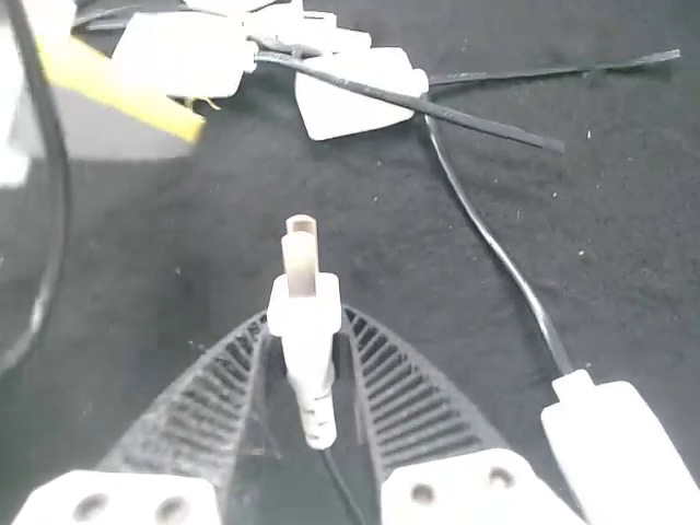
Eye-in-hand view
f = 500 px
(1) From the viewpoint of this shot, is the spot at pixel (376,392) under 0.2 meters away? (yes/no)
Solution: yes
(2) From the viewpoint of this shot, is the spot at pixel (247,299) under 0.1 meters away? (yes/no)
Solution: no
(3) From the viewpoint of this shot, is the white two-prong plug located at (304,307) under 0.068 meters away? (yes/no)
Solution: no
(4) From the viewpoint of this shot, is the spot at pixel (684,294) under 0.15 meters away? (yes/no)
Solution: no
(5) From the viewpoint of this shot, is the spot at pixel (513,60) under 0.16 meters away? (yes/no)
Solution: no
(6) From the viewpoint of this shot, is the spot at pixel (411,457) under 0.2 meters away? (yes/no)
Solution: yes
